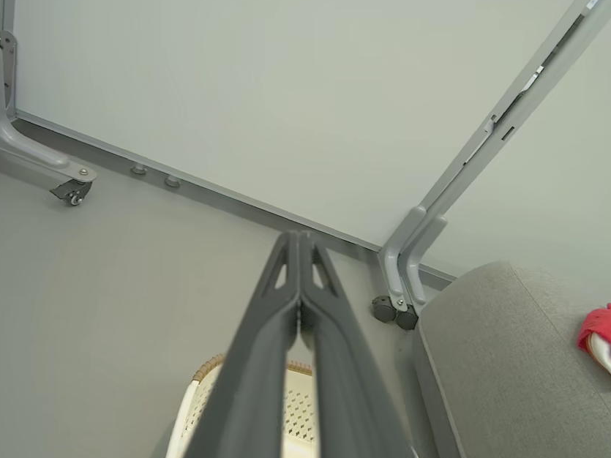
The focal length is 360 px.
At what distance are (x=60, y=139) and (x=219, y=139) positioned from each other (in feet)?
1.337

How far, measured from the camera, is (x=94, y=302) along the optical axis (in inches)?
22.97

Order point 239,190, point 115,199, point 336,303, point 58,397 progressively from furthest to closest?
point 239,190
point 115,199
point 58,397
point 336,303

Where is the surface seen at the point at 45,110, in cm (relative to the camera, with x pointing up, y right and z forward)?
(25.5, -55.9, 73.1)

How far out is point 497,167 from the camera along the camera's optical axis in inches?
33.68

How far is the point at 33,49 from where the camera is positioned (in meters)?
0.657

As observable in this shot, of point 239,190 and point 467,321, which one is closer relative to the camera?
point 467,321

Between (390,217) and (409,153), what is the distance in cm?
17.9

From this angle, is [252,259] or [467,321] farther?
[252,259]

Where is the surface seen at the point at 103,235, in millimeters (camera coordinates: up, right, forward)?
(-13, -401, 694)

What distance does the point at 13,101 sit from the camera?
0.709 m

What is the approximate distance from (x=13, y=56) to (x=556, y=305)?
107.3cm

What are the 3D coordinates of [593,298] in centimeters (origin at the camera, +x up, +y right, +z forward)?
(-11.9, 48.9, 61.6)

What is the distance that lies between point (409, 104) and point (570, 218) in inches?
22.00

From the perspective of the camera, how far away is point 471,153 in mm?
836

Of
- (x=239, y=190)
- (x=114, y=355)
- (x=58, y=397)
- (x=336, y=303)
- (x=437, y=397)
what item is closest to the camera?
(x=336, y=303)

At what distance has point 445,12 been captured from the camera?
662 millimetres

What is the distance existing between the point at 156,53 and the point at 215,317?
525 mm

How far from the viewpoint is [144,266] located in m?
0.683

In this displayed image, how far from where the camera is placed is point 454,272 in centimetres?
105.4

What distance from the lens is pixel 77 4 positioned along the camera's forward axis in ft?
2.026

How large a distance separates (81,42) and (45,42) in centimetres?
7.3

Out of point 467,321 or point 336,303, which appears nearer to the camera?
point 336,303
